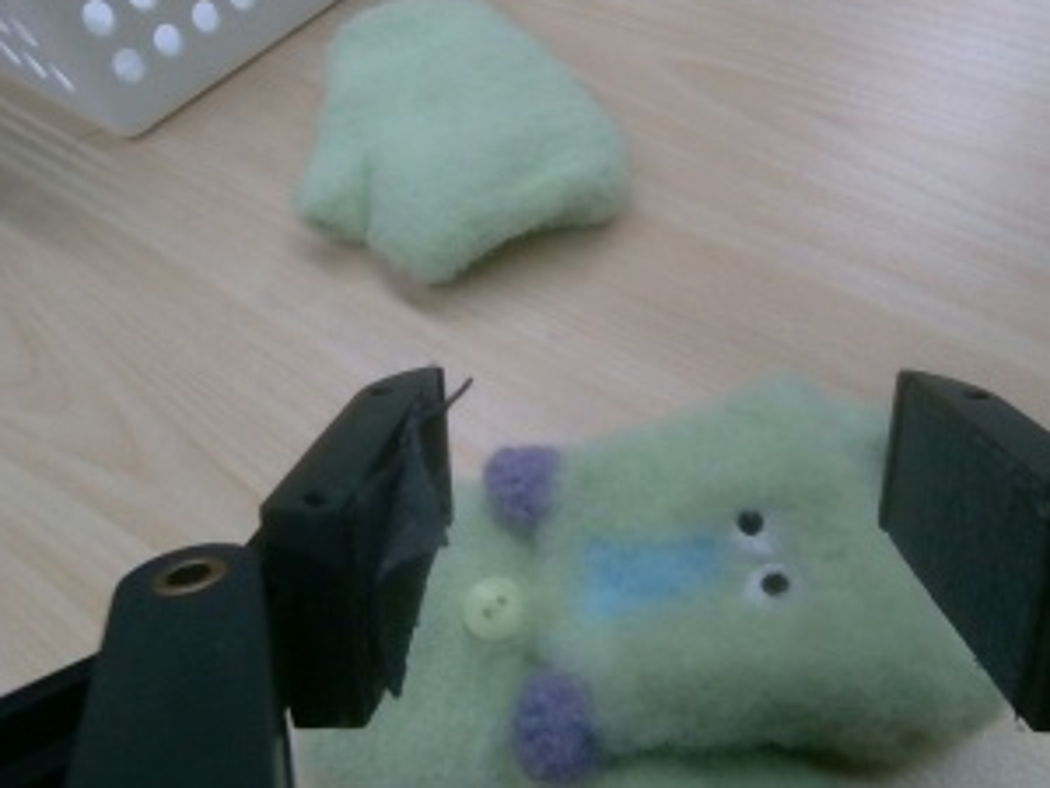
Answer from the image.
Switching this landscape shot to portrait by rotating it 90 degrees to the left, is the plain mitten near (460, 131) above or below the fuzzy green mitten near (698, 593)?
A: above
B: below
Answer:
B: below
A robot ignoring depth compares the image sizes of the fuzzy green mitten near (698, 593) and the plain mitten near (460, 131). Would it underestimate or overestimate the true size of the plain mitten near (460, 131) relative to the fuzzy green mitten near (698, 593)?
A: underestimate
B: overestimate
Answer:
A: underestimate
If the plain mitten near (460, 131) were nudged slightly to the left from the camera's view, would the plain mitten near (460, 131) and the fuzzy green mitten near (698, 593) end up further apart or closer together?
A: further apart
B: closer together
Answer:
A: further apart
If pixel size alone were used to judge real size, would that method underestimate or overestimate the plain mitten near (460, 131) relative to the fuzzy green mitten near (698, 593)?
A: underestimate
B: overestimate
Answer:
A: underestimate
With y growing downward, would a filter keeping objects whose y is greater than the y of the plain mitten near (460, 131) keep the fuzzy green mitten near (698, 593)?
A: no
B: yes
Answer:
B: yes
